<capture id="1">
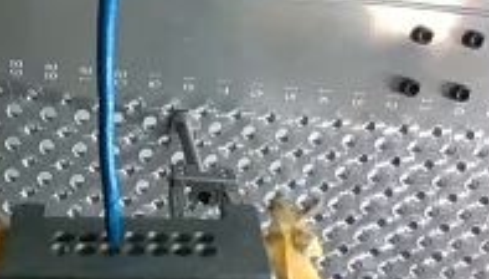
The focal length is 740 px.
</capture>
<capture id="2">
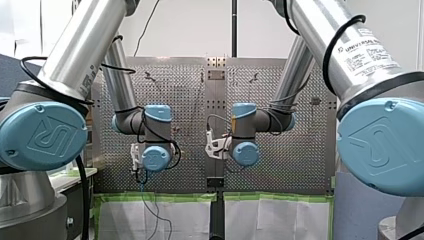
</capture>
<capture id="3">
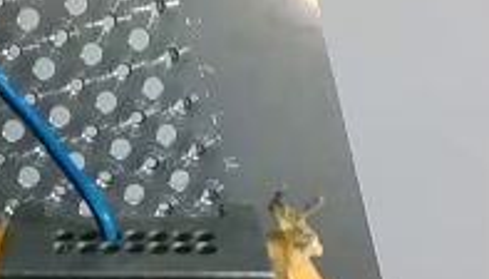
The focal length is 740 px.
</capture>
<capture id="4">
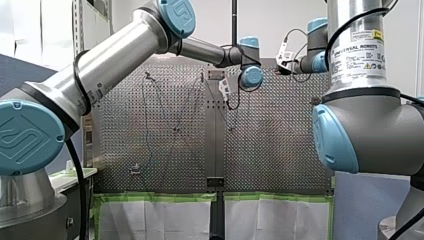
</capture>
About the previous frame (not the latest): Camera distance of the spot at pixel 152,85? 306 mm
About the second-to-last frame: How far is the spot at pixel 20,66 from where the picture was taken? 294 mm
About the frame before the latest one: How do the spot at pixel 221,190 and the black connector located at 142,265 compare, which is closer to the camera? The black connector located at 142,265
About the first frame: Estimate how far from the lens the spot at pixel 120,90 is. 432 mm
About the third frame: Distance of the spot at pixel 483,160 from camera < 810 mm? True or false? True
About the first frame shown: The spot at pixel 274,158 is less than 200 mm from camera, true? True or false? False
